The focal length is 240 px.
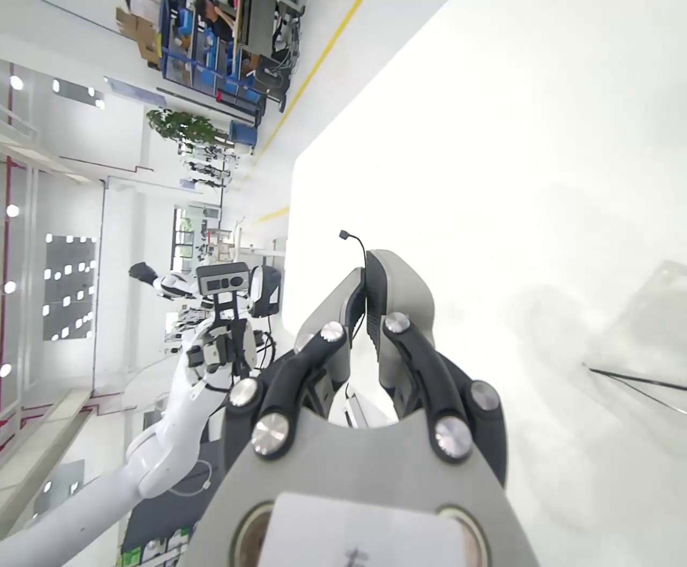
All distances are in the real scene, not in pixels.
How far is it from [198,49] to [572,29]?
489.7 centimetres

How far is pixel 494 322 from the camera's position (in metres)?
0.24

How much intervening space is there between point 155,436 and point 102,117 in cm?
730.8

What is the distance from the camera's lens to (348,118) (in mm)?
523

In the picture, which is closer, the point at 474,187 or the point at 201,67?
the point at 474,187

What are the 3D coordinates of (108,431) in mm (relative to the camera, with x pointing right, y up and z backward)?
(-4756, -3082, -4431)

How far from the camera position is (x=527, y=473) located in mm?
206

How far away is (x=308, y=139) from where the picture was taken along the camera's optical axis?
2.60 metres

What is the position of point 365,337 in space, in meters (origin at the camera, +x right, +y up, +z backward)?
(0.002, -0.125, -0.416)

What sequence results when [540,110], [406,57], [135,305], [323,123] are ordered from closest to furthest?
[540,110], [406,57], [323,123], [135,305]

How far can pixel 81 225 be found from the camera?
15.234ft

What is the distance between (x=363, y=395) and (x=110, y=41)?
5423mm

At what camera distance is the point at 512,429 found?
21.8cm

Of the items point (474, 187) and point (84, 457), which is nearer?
point (474, 187)

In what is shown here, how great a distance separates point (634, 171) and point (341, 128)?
20.43 inches

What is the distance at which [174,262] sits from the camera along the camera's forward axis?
16.819 ft

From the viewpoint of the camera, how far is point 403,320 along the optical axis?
0.292 feet

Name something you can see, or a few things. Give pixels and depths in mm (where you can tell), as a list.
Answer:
- zip tie (359, 243)
- green plant (182, 125): 4287 mm
